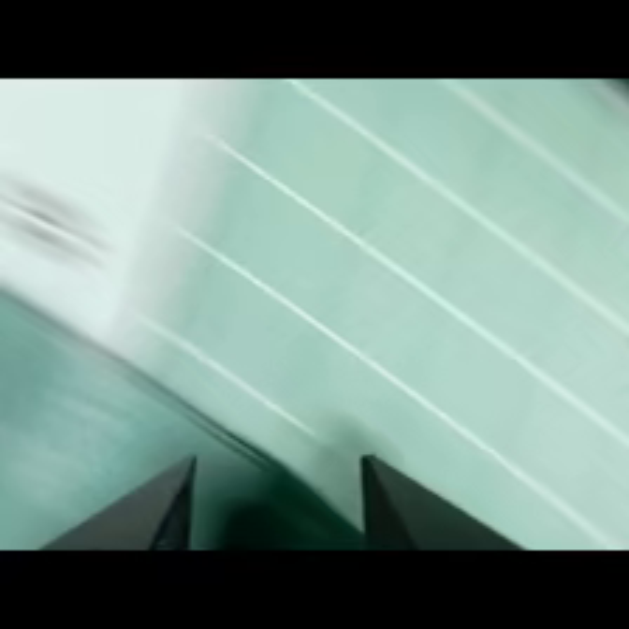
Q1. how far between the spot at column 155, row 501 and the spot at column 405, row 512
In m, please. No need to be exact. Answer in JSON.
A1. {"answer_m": 0.06}

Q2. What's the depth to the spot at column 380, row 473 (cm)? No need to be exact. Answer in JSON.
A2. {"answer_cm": 18}

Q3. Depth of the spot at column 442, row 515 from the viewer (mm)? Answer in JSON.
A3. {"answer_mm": 150}

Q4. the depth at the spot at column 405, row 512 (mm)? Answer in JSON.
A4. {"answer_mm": 154}

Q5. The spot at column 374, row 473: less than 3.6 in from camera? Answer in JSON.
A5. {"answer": false}

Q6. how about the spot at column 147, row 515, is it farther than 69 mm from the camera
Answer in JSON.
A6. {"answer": true}

